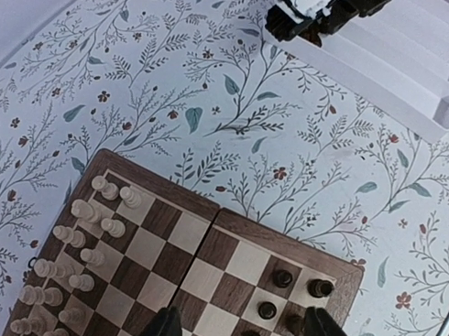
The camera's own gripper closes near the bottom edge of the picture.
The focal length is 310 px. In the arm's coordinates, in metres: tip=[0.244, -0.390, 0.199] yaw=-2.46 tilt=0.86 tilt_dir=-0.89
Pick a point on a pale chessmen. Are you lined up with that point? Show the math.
Pale chessmen: at (109, 190)
Spot straight below the gripper: (242, 305)
Gap right in the picture ≈ -0.126 m
Gap up in the picture ≈ 0.099 m
Picture right, in the arm's axes = (cos(yaw), sin(yaw)) = (cos(-2.46), sin(-2.46)) = (-0.777, -0.630)
Picture up, in the arm's axes = (-sin(yaw), cos(yaw)) = (0.630, -0.777)
Move = gap right × picture right + gap up × picture up = -0.126 × (-0.777, -0.630) + 0.099 × (0.630, -0.777) = (0.160, 0.002) m
Target = tip + move = (0.244, -0.390) + (0.160, 0.002) = (0.404, -0.388) m
Length of the move = √(0.160² + 0.002²) = 0.160 m
Lined up (within 0.02 m)? 0.160 ≥ 0.02, so no
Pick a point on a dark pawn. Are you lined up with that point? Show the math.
Dark pawn: at (319, 287)
Spot straight below the gripper: (242, 305)
Gap right in the picture ≈ 0.060 m
Gap up in the picture ≈ 0.013 m
Picture right, in the arm's axes = (cos(yaw), sin(yaw)) = (cos(-2.46), sin(-2.46)) = (-0.777, -0.630)
Picture up, in the arm's axes = (-sin(yaw), cos(yaw)) = (0.630, -0.777)
Move = gap right × picture right + gap up × picture up = 0.060 × (-0.777, -0.630) + 0.013 × (0.630, -0.777) = (-0.038, -0.048) m
Target = tip + move = (0.244, -0.390) + (-0.038, -0.048) = (0.206, -0.438) m
Length of the move = √((-0.038)² + (-0.048)²) = 0.061 m
Lined up (within 0.02 m)? 0.061 ≥ 0.02, so no
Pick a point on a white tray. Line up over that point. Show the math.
White tray: at (404, 58)
Spot straight below the gripper: (242, 305)
Gap right in the picture ≈ 0.226 m
Gap up in the picture ≈ 0.297 m
Picture right, in the arm's axes = (cos(yaw), sin(yaw)) = (cos(-2.46), sin(-2.46)) = (-0.777, -0.630)
Picture up, in the arm's axes = (-sin(yaw), cos(yaw)) = (0.630, -0.777)
Move = gap right × picture right + gap up × picture up = 0.226 × (-0.777, -0.630) + 0.297 × (0.630, -0.777) = (0.012, -0.373) m
Target = tip + move = (0.244, -0.390) + (0.012, -0.373) = (0.256, -0.763) m
Length of the move = √(0.012² + (-0.373)²) = 0.373 m
Lined up to begin with (within 0.02 m)? 0.373 ≥ 0.02, so no
